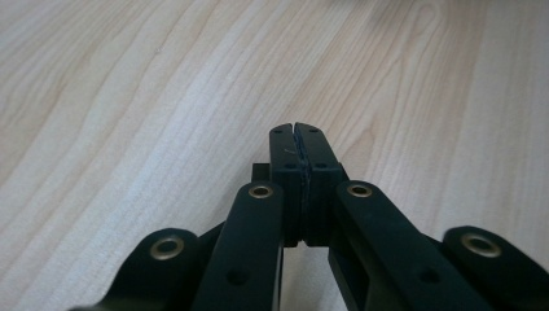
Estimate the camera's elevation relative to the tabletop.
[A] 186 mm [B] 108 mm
B
